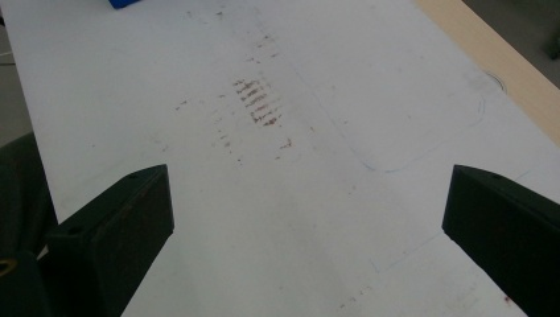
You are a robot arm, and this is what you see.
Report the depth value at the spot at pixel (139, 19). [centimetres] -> Roughly 38.4 cm.
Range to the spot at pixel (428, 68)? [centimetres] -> Roughly 35.7 cm.
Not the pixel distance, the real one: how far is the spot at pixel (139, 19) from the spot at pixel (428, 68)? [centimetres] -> Roughly 38.4 cm.
